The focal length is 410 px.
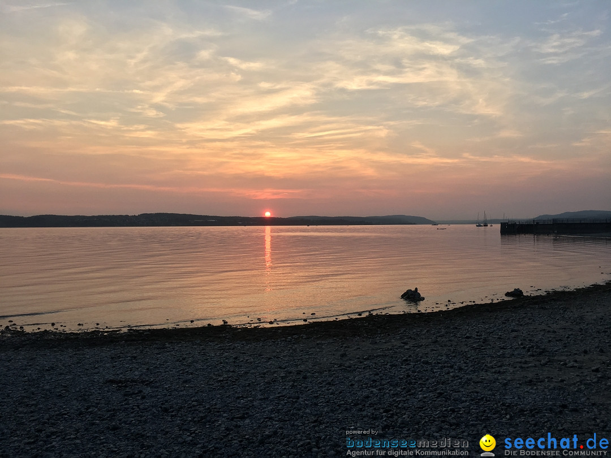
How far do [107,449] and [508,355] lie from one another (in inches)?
439

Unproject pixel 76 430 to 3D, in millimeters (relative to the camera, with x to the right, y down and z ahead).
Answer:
(-4725, 4152, 8500)

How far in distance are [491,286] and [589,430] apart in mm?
22849

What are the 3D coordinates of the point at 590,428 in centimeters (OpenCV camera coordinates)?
(559, 391, 808)

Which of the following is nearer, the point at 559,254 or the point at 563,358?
the point at 563,358

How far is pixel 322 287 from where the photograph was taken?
29.9 meters

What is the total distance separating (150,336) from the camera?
1667 cm

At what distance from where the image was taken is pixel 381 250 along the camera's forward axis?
6944 cm

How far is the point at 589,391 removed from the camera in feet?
31.9

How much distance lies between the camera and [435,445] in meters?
7.68

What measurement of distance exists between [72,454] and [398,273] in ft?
106

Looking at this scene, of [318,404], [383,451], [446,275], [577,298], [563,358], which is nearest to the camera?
[383,451]

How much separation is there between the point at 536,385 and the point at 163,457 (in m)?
8.75

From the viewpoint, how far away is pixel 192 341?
51.5 feet

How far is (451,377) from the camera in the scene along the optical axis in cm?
1091

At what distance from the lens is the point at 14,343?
15672mm

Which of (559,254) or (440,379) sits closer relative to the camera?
(440,379)

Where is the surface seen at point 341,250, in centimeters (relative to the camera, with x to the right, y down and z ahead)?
(636, 370, 7175)

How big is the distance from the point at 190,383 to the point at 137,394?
135 cm

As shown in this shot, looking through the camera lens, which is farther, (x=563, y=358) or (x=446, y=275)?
(x=446, y=275)

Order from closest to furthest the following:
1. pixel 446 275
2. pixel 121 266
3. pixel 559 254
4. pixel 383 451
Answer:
pixel 383 451 < pixel 446 275 < pixel 121 266 < pixel 559 254

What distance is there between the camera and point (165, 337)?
1650cm

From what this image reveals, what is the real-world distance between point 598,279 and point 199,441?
114ft
